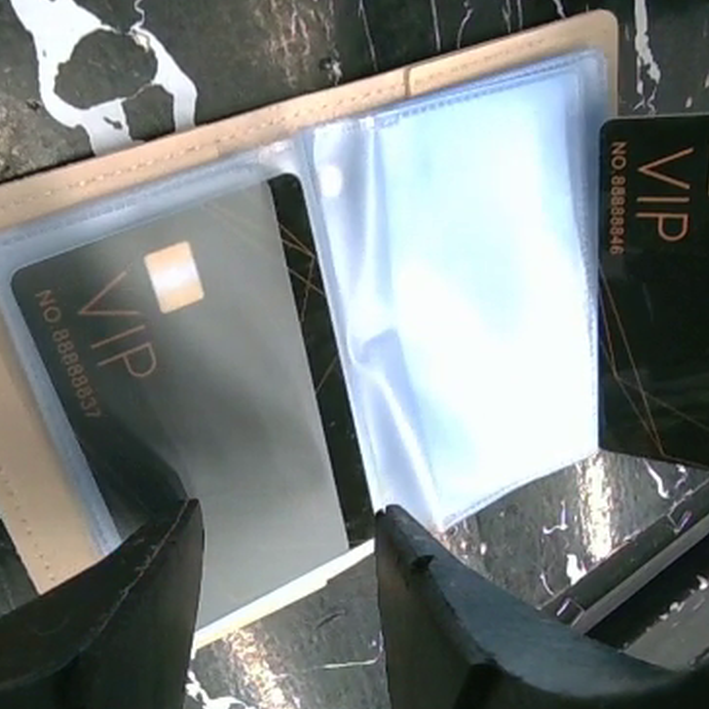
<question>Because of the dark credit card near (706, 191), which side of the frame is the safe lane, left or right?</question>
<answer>Left</answer>
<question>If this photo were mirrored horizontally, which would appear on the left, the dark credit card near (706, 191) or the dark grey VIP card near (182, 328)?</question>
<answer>The dark credit card</answer>
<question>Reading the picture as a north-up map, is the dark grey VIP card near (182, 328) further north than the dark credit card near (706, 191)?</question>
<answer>No</answer>
